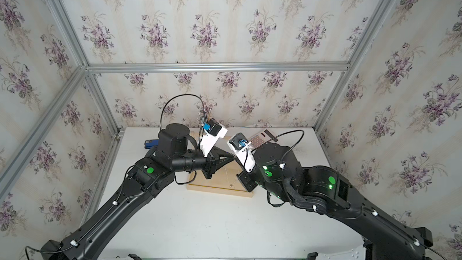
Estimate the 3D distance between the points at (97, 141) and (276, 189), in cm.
97.6
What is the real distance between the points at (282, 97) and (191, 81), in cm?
48.8
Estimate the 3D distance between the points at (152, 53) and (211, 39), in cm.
26.5
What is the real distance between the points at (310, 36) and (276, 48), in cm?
14.3
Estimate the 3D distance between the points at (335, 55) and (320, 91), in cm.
18.4
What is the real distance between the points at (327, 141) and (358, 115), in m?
0.268
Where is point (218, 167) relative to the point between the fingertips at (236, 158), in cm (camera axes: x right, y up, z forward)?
-5.0, -2.5, -1.7
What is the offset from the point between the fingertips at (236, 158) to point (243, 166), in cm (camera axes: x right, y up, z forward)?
0.9, -1.7, -8.2
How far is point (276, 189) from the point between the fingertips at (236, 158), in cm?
19.3
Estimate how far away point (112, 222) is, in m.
0.417
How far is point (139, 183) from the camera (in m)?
0.456
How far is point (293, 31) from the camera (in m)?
0.886
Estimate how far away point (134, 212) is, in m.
0.454
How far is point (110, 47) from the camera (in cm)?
90.8
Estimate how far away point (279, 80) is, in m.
1.062
